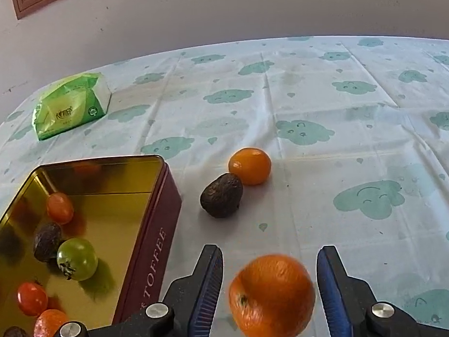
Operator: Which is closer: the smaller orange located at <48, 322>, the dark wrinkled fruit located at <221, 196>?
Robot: smaller orange
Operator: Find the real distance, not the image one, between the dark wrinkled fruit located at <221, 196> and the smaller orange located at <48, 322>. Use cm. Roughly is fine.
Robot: 17
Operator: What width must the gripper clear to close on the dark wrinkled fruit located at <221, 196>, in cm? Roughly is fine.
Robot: 4
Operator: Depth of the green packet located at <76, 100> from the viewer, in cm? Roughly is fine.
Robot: 39
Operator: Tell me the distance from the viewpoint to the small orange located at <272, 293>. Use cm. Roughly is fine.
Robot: 9
